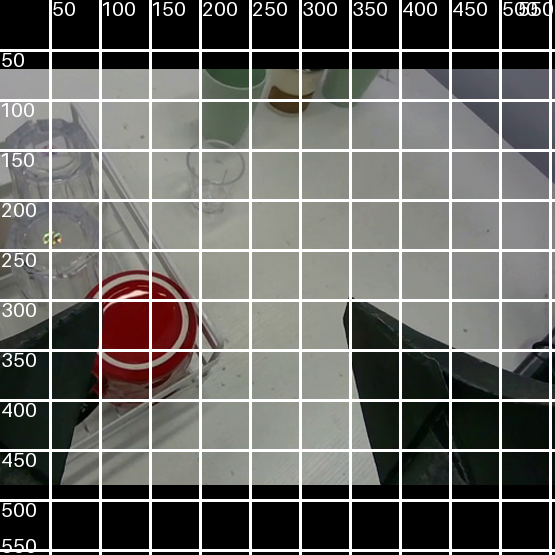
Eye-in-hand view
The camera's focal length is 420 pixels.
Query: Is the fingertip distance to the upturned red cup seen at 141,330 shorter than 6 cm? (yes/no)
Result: No
